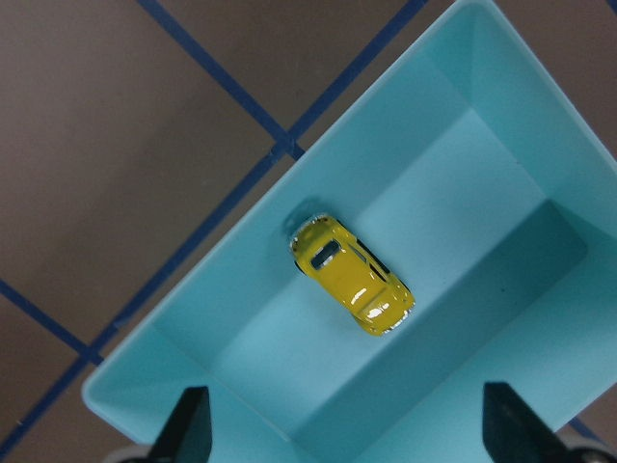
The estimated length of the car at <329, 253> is 10.6 centimetres.
